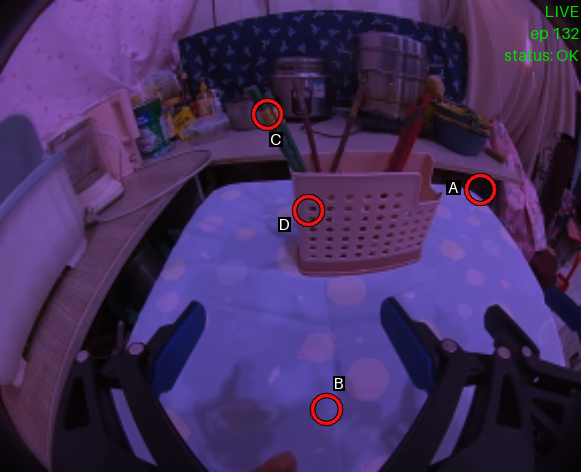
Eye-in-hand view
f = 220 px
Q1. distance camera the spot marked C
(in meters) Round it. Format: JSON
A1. {"result_m": 0.16}

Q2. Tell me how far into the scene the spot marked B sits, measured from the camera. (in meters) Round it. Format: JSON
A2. {"result_m": 0.17}

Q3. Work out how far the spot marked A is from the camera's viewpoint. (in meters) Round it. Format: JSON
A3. {"result_m": 0.63}

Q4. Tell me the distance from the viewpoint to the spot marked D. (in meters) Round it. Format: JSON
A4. {"result_m": 0.23}

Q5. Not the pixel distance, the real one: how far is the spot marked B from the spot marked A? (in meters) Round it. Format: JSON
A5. {"result_m": 0.92}

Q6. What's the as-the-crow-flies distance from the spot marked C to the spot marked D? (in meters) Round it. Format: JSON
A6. {"result_m": 0.11}

